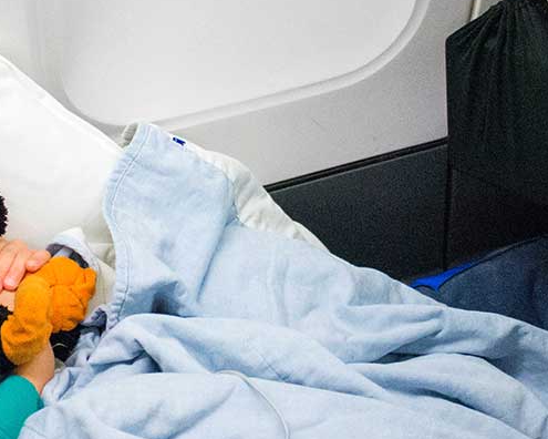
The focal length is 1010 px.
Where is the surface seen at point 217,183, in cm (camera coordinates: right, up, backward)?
(-8, 5, -147)

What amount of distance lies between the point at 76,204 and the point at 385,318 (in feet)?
1.54

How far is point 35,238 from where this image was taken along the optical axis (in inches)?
57.2

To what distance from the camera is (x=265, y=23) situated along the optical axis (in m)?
1.78

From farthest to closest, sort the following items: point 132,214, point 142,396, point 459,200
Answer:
point 459,200 > point 132,214 > point 142,396

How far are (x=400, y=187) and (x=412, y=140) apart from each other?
10cm

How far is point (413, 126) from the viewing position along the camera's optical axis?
2.03 metres

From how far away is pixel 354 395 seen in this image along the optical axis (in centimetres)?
121

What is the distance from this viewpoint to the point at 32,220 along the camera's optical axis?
4.74 feet

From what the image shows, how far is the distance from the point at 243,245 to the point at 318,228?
542 mm

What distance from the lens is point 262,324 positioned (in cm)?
127

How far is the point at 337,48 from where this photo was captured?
1.88 meters

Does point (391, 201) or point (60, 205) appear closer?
point (60, 205)

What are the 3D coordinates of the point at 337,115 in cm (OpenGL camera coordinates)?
(12, 20, -195)

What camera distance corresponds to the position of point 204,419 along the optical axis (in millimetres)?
1112

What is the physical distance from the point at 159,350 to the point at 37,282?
0.57 ft

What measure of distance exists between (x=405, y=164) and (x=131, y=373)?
0.98 meters

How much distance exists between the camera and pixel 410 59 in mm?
1936

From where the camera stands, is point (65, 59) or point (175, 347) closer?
point (175, 347)

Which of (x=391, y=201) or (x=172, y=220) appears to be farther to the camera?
(x=391, y=201)

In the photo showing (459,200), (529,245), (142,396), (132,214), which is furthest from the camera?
(459,200)

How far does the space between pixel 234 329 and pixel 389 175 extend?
0.85 meters

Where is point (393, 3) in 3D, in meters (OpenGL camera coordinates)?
(0.21, 0.39, -1.86)
